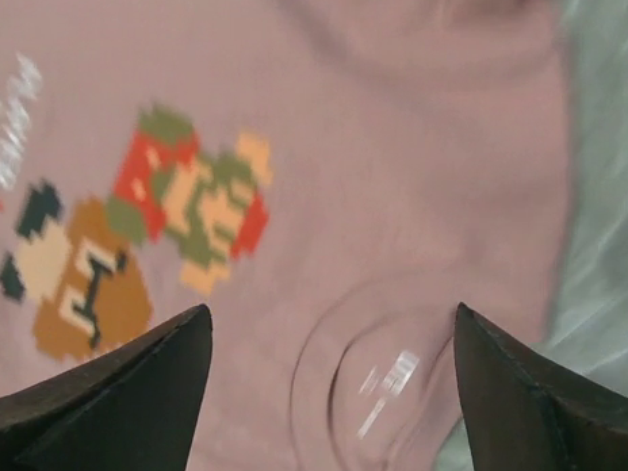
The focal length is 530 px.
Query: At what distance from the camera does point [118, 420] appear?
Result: 91mm
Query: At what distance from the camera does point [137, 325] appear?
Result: 335mm
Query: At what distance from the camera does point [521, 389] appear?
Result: 85mm
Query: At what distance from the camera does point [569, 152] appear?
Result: 266mm
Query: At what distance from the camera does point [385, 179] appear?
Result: 290mm
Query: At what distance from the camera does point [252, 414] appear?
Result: 315mm
